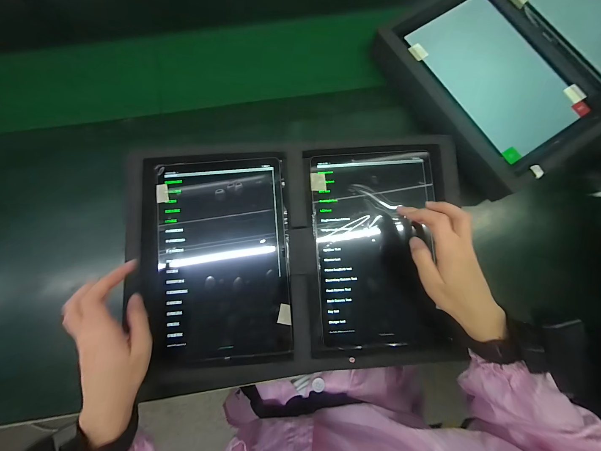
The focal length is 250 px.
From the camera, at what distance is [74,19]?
2.055 ft

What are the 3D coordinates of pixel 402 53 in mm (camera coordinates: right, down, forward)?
(140, -235, 348)

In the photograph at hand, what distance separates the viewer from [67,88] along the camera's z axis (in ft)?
1.987

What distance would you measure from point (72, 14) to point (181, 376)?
2.839 ft

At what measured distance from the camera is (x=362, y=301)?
0.335 meters

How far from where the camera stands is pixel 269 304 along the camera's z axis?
329 mm

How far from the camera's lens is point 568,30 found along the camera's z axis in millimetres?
453

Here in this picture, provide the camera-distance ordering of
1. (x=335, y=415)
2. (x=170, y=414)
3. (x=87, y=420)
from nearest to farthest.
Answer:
(x=87, y=420)
(x=335, y=415)
(x=170, y=414)

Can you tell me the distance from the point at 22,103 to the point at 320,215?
0.656 m

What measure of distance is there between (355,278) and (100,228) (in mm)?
762

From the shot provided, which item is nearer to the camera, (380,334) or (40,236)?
(380,334)

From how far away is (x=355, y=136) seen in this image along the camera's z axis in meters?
0.358

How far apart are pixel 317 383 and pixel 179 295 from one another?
0.250 m

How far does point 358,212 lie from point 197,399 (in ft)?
3.673

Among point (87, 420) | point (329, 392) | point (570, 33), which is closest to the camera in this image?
point (87, 420)

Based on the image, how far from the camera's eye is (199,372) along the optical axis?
327 mm

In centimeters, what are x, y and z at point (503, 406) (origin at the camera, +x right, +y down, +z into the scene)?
(20.0, 17.8, 25.0)

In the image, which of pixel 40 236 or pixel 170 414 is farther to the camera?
pixel 170 414

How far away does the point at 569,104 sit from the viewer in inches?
14.02

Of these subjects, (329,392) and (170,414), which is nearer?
(329,392)

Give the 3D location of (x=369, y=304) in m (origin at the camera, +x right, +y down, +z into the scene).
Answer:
(0.091, 0.104, 0.335)

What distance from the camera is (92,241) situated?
0.741 meters
